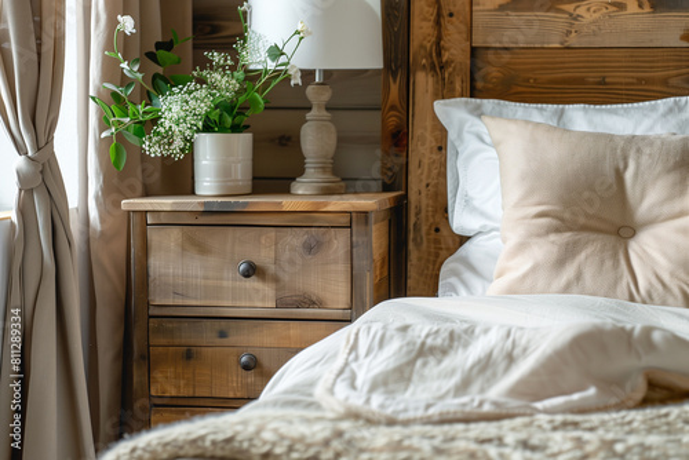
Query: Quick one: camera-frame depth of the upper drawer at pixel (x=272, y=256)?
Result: By my estimate, the upper drawer at pixel (x=272, y=256) is 2.11 metres from the camera.
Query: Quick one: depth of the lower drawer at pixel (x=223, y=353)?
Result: By my estimate, the lower drawer at pixel (x=223, y=353) is 2.13 metres from the camera.
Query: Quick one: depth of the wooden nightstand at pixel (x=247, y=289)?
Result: By my estimate, the wooden nightstand at pixel (x=247, y=289) is 2.12 metres from the camera.
